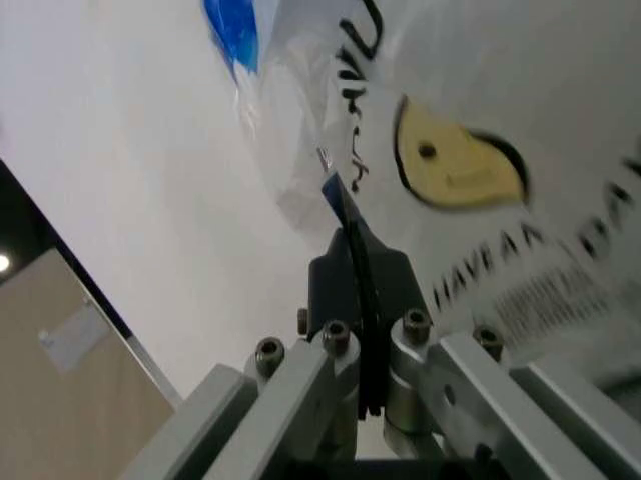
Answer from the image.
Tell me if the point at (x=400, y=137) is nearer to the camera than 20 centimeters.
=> No.
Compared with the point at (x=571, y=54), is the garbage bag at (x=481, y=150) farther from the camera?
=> Yes.
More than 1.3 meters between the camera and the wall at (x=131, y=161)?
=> No.
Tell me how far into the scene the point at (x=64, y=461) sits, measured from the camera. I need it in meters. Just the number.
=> 1.670
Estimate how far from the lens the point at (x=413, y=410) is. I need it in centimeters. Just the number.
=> 9.3
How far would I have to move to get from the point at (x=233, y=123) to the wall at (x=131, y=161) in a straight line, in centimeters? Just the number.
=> 25.3
